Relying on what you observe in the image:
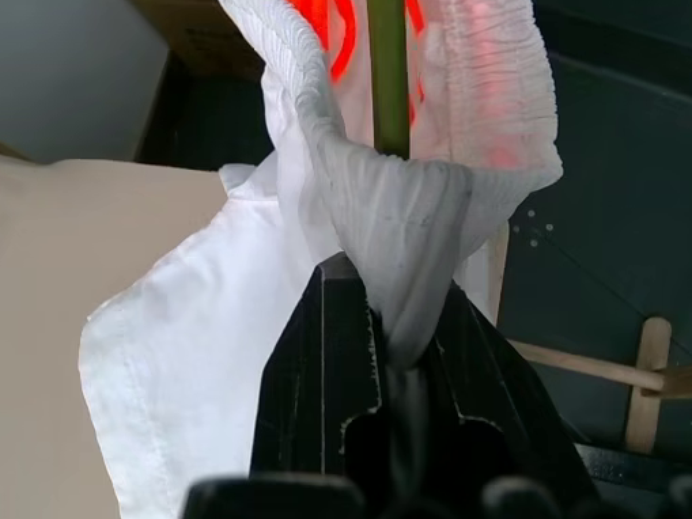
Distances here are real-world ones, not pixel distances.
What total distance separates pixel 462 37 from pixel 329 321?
80 mm

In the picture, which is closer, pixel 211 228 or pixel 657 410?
pixel 211 228

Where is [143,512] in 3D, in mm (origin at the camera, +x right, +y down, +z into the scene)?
(-109, 137, 288)

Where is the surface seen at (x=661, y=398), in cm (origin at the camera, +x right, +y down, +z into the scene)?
(48.5, 21.4, 83.3)

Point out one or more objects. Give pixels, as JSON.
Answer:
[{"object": "thin olive-green wire hanger", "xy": [385, 37]}]

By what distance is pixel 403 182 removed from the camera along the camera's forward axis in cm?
6.3

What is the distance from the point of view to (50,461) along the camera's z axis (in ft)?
1.023

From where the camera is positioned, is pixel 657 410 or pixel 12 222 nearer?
pixel 12 222

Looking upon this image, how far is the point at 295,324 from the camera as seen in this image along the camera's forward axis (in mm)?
71

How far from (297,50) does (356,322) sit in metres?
0.055

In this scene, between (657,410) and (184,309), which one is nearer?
(184,309)

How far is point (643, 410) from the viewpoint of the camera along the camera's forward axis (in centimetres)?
88.2

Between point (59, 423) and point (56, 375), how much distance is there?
2.9 centimetres

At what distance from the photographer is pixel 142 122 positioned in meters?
0.980

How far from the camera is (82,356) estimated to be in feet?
1.024

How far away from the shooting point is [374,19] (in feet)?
0.259

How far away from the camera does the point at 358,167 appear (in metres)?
0.066

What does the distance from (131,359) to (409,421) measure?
280 millimetres
